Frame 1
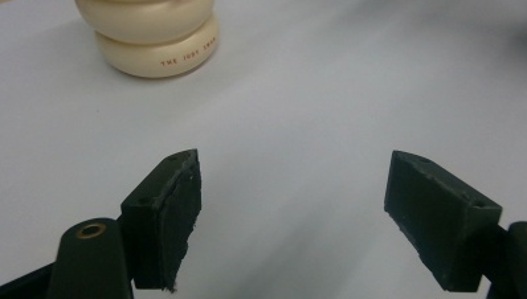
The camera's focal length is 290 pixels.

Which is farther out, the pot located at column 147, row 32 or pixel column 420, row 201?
the pot located at column 147, row 32

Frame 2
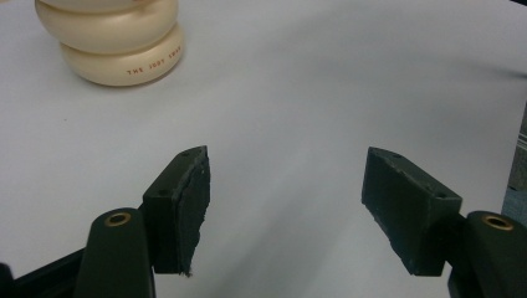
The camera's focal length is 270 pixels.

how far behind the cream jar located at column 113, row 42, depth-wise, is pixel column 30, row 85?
around 3 cm

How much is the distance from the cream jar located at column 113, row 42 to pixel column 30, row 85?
around 10 cm

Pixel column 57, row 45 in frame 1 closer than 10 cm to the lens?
no

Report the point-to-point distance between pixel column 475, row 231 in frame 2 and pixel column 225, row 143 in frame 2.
around 18 cm

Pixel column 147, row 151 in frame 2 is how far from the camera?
around 21 cm

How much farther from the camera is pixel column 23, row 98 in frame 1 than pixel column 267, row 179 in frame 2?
3 cm

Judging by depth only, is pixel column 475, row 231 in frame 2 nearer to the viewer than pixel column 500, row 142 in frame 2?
yes

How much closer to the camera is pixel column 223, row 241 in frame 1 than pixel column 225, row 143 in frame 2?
4 cm

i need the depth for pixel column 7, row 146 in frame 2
around 20 cm

